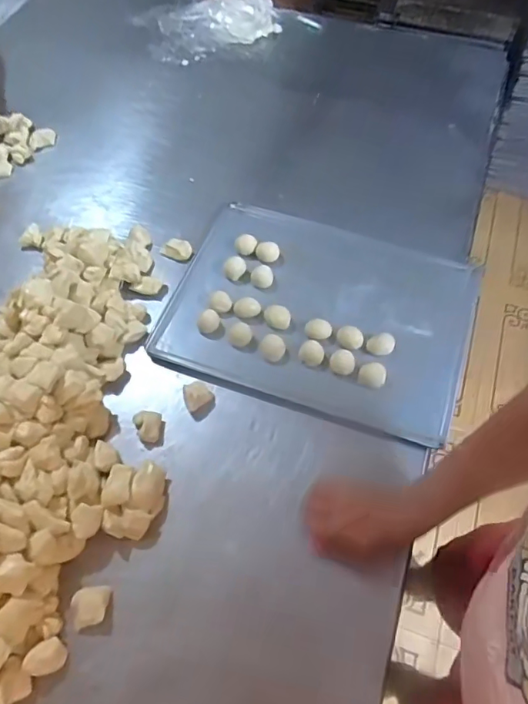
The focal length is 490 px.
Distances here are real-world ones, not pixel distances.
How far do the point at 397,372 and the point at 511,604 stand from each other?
0.384 metres

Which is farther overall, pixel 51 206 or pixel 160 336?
pixel 51 206

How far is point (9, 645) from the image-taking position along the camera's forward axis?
539mm

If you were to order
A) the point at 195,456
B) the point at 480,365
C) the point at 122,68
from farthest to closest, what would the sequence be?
the point at 480,365
the point at 122,68
the point at 195,456

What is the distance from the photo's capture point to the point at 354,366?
0.727 meters

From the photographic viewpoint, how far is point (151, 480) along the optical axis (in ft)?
2.108

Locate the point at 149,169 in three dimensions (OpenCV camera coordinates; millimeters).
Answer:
(-232, -369, 1000)

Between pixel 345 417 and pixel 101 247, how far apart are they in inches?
18.78

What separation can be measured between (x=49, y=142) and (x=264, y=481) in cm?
80.6

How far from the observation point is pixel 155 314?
0.804 meters

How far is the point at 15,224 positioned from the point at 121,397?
1.404 ft

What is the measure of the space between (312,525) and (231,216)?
0.553 meters

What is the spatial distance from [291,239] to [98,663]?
65.3 centimetres

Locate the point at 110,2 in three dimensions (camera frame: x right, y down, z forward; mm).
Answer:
(-379, -863, 1219)

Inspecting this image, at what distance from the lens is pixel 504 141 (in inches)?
76.38

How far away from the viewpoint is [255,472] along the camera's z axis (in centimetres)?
69.3

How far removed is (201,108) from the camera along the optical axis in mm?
1121

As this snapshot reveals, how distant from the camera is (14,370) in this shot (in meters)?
0.661

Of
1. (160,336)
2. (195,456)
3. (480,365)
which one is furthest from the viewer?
(480,365)

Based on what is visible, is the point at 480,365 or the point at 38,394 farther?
the point at 480,365

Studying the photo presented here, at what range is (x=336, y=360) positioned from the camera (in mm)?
729

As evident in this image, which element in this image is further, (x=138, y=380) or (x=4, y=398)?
(x=138, y=380)

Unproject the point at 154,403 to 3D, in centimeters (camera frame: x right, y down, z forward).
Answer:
(-16.4, 7.7, 73.9)
